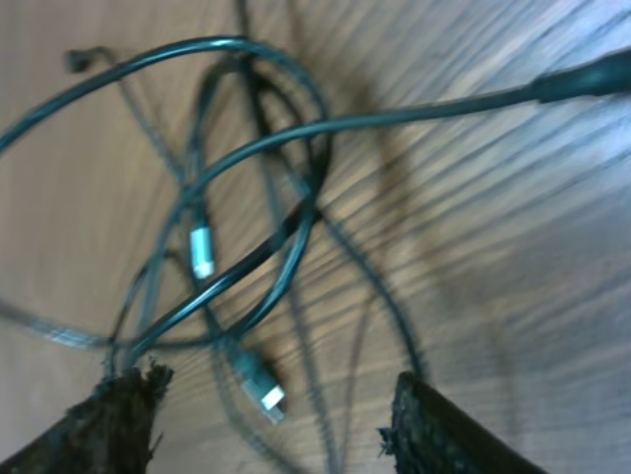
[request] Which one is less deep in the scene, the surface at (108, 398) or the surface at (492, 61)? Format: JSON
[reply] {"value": "surface at (108, 398)"}
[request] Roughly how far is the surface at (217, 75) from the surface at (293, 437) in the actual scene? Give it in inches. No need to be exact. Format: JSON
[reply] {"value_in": 8}
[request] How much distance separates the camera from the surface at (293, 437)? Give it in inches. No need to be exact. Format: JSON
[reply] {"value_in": 9}
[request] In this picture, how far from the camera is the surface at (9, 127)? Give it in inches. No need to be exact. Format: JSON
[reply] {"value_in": 20}
